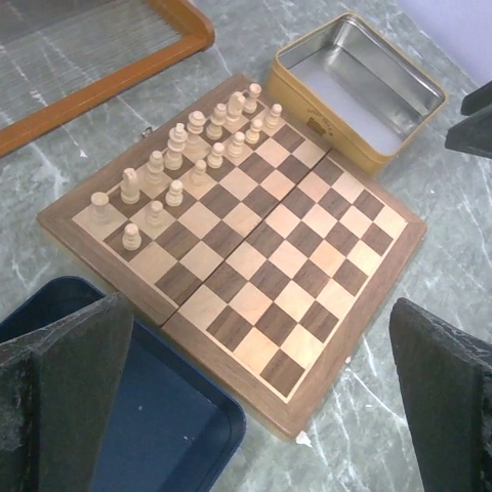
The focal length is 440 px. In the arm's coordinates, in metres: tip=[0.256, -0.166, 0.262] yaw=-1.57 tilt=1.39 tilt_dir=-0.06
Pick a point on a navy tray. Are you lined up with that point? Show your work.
Navy tray: at (176, 420)
Going straight down, the gripper lands at: (172, 409)
Offset right in the image ~ 0.004 m
Offset up in the image ~ -0.008 m
Image right, in the arm's axes = (cos(yaw), sin(yaw)) = (cos(-1.57), sin(-1.57)) = (0.001, -1.000)
Image up, in the arm's axes = (-sin(yaw), cos(yaw)) = (1.000, 0.001)
Move = offset right * image right + offset up * image up = 0.004 * (0.001, -1.000) + (-0.008) * (1.000, 0.001) = (-0.008, -0.004) m
Target = tip + move = (0.256, -0.166) + (-0.008, -0.004) = (0.248, -0.170) m
Length of the move = sqrt((-0.008)**2 + (-0.004)**2) = 0.009 m
Lined up (within 0.02 m)? 0.009 < 0.02, so yes
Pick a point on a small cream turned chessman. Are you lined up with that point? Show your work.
Small cream turned chessman: at (128, 176)
Going straight down, the gripper lands at: (172, 409)
Offset right in the image ~ -0.066 m
Offset up in the image ~ 0.176 m
Image right, in the arm's axes = (cos(yaw), sin(yaw)) = (cos(-1.57), sin(-1.57)) = (0.001, -1.000)
Image up, in the arm's axes = (-sin(yaw), cos(yaw)) = (1.000, 0.001)
Move = offset right * image right + offset up * image up = -0.066 * (0.001, -1.000) + 0.176 * (1.000, 0.001) = (0.176, 0.066) m
Target = tip + move = (0.256, -0.166) + (0.176, 0.066) = (0.432, -0.100) m
Length of the move = sqrt(0.176**2 + 0.066**2) = 0.188 m
Lined up (within 0.02 m)? 0.188 >= 0.02, so no
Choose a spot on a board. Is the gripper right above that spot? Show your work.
Board: at (158, 272)
Going straight down, the gripper lands at: (172, 409)
Offset right in the image ~ -0.029 m
Offset up in the image ~ 0.110 m
Image right, in the arm's axes = (cos(yaw), sin(yaw)) = (cos(-1.57), sin(-1.57)) = (0.001, -1.000)
Image up, in the arm's axes = (-sin(yaw), cos(yaw)) = (1.000, 0.001)
Move = offset right * image right + offset up * image up = -0.029 * (0.001, -1.000) + 0.110 * (1.000, 0.001) = (0.110, 0.029) m
Target = tip + move = (0.256, -0.166) + (0.110, 0.029) = (0.366, -0.137) m
Length of the move = sqrt(0.110**2 + 0.029**2) = 0.114 m
Lined up (within 0.02 m)? 0.114 >= 0.02, so no
